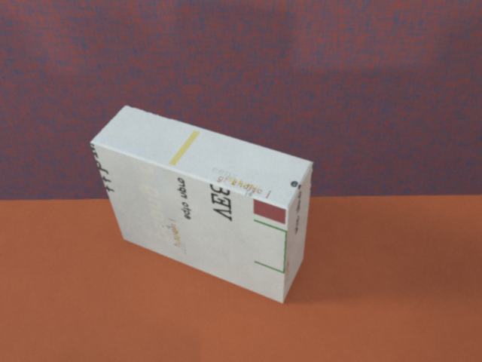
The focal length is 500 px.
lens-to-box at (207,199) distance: 0.194 metres
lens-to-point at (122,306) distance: 0.228 metres
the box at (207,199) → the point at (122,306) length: 0.073 metres
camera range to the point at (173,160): 0.194 metres
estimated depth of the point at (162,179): 0.199 metres
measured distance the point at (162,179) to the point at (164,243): 0.048 metres
